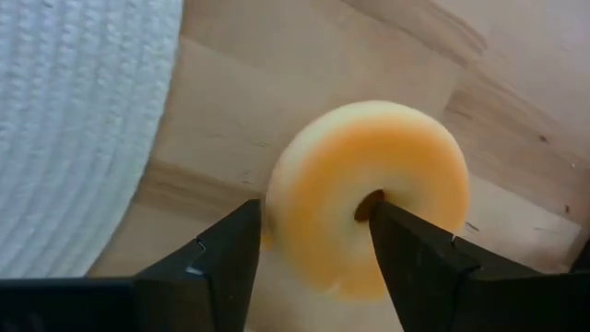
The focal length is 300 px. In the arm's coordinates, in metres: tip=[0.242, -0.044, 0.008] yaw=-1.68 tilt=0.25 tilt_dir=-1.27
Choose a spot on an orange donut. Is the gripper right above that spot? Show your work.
Orange donut: pixel (369, 199)
Where the gripper would land: (322, 216)
Gap right in the image ≈ 0.018 m
Gap up in the image ≈ 0.005 m
Image right, in the arm's axes = (cos(yaw), sin(yaw)) = (cos(-1.68), sin(-1.68)) = (-0.109, -0.994)
Image up, in the arm's axes = (-sin(yaw), cos(yaw)) = (0.994, -0.109)
Move = gap right * image right + gap up * image up = 0.018 * (-0.109, -0.994) + 0.005 * (0.994, -0.109) = (0.003, -0.018) m
New position = tip + move = (0.242, -0.044) + (0.003, -0.018) = (0.245, -0.062) m
Length of the move = sqrt(0.003^2 + (-0.018)^2) = 0.018 m
Lined up (within 0.02 m)? 0.018 < 0.02, so yes
